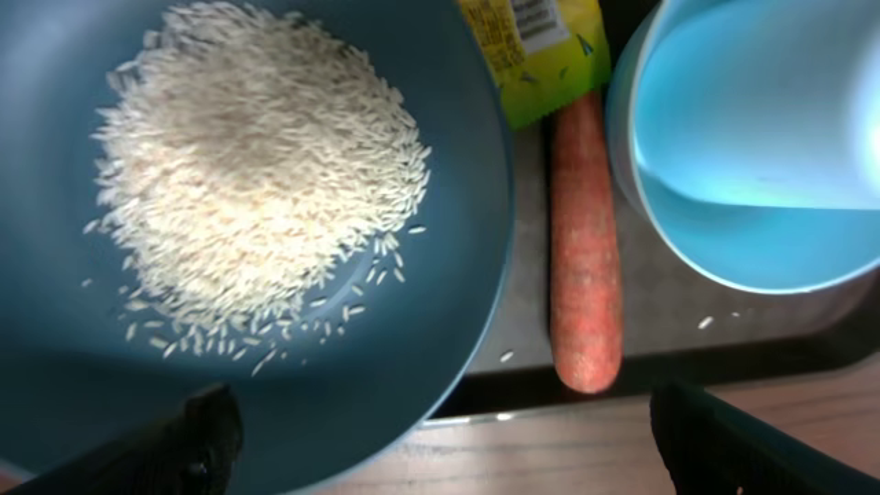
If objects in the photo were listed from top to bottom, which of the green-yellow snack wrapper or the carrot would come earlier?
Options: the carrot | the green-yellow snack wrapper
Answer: the green-yellow snack wrapper
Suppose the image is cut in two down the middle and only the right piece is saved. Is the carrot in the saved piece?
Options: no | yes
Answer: yes
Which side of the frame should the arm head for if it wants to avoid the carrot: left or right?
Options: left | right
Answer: left
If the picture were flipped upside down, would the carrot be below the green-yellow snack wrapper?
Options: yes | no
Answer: no
